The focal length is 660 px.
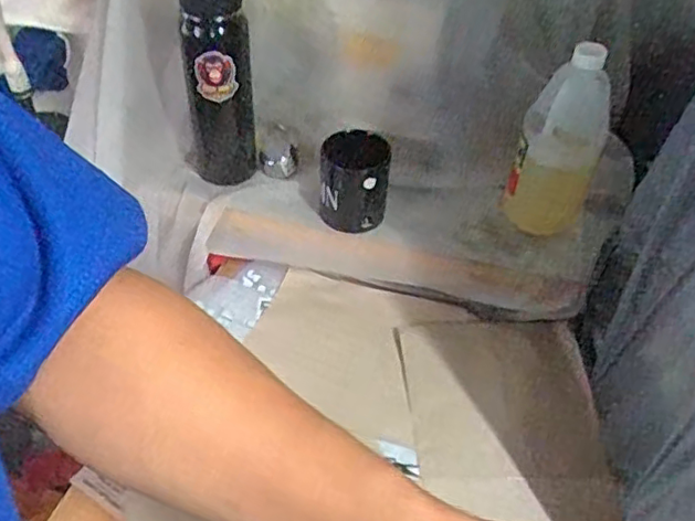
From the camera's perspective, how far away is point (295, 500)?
27.1cm

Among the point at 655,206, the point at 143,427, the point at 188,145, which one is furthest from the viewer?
the point at 188,145

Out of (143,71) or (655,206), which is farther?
(143,71)

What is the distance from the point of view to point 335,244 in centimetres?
83.7

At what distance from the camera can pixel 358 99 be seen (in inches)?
33.87

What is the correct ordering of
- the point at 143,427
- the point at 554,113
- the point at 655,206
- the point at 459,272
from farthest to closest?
the point at 459,272
the point at 554,113
the point at 655,206
the point at 143,427

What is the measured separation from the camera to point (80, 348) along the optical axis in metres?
0.292

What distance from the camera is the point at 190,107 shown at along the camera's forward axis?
2.856 ft

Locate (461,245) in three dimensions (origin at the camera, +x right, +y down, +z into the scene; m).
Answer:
(0.141, -0.019, 0.834)

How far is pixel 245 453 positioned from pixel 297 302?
0.633 metres

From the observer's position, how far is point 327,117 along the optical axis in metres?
0.876

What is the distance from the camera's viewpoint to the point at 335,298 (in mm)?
896

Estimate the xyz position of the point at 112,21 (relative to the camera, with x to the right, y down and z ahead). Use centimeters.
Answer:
(-31.4, -31.9, 87.3)

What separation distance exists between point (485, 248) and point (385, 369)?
7.52 inches

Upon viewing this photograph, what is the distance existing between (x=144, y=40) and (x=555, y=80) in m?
0.520

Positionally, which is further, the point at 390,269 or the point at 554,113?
the point at 390,269

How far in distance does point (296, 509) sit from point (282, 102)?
70.4 cm

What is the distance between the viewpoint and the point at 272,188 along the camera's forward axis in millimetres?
875

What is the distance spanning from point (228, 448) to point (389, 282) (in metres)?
0.593

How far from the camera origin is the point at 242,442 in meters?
0.278

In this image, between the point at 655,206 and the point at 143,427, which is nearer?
the point at 143,427

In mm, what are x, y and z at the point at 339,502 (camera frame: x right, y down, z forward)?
(-3, 97, 267)

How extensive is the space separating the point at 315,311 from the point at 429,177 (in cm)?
23.6
